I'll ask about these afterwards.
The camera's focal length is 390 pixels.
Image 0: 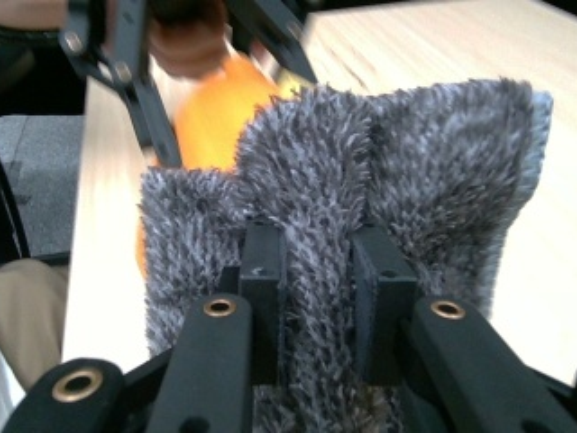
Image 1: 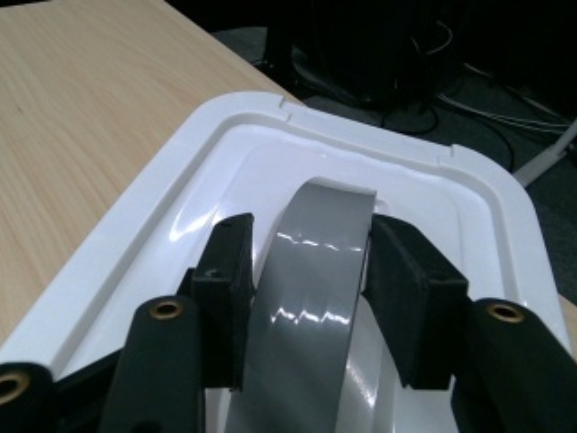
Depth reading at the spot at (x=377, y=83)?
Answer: 164.0 cm
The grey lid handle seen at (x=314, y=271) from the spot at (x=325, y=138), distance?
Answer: 11.7 cm
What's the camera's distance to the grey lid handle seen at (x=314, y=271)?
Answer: 9.3 cm
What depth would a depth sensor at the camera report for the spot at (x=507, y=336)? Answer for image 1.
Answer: 6.2 cm
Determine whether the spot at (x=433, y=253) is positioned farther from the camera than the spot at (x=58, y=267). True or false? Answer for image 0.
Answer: False
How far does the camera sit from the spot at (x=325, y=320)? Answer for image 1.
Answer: 8.7 cm
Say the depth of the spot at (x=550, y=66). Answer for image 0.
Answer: 42.6 cm
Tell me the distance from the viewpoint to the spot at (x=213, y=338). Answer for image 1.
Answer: 7.2 cm
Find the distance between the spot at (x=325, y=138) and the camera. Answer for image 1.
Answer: 19.7 cm
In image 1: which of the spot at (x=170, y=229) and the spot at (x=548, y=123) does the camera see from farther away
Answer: The spot at (x=548, y=123)
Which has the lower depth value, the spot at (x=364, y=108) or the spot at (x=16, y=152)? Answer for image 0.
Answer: The spot at (x=364, y=108)
